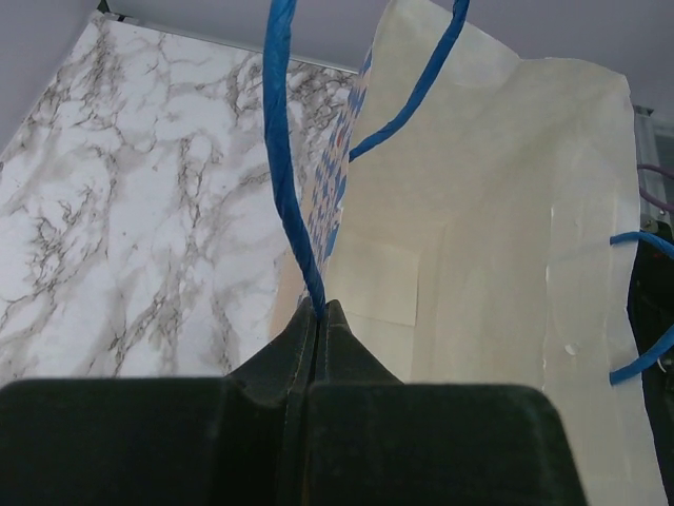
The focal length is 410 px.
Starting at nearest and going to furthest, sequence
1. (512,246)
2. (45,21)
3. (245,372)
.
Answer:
(245,372) < (512,246) < (45,21)

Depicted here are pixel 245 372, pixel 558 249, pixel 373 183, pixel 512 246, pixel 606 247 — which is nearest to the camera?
pixel 245 372

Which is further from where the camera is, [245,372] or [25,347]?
[25,347]

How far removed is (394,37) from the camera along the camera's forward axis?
0.229m

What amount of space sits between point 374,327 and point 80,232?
33.3cm

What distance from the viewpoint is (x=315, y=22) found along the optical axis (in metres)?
0.583

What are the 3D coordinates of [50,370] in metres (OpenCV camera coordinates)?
(-0.275, 0.107, 0.387)

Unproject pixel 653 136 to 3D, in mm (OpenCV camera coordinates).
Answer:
(467, -181, 607)

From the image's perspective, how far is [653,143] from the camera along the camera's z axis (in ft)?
1.969

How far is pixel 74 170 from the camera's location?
0.474m

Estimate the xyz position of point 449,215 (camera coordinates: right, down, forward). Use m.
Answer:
(0.104, -0.040, 0.392)

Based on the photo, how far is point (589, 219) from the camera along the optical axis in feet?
0.879

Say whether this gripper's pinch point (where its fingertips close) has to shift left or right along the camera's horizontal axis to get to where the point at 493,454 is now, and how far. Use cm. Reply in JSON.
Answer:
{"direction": "right", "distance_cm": 1.8}

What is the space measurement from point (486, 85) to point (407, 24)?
0.232 ft

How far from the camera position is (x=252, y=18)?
593 mm

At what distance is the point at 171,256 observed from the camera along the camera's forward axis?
17.58 inches

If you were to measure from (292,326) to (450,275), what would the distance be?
0.307m

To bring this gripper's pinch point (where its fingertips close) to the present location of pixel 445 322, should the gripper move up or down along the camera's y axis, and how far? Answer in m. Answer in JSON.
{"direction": "down", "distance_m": 0.042}

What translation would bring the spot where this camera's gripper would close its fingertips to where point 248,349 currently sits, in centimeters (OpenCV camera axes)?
(-8.7, 7.4, 26.8)

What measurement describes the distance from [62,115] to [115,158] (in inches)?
3.73

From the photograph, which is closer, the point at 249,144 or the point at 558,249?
the point at 558,249

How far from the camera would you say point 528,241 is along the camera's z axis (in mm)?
313

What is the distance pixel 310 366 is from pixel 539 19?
609mm

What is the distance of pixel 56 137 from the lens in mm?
488

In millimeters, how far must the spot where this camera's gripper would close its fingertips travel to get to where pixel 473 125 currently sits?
208

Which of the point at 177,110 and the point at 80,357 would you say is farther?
the point at 177,110

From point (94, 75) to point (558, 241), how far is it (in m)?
0.579
